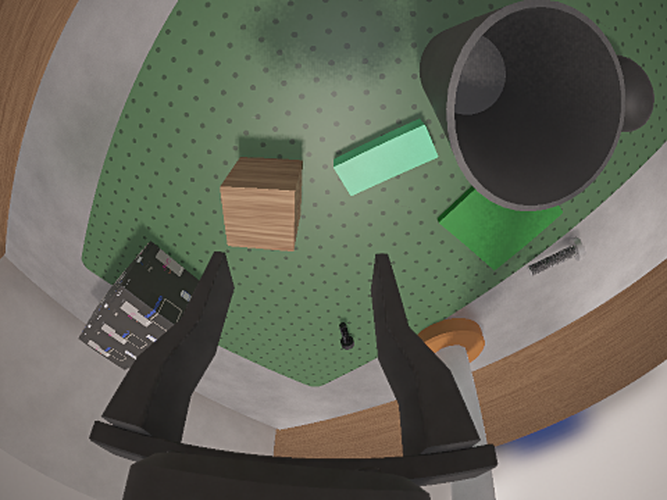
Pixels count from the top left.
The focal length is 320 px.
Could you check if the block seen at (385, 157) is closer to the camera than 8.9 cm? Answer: nope
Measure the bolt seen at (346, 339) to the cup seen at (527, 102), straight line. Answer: Estimated: 28.4 cm.
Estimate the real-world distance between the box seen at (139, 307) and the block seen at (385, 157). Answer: 23.5 cm
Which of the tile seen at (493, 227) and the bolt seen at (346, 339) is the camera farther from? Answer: The bolt is more distant.
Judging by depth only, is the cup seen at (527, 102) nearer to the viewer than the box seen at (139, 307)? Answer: yep
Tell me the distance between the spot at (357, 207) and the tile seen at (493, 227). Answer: It comes to 11.8 cm.
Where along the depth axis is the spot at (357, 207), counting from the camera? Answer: I'd estimate 24.5 cm.
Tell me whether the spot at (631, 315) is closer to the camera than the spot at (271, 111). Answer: nope
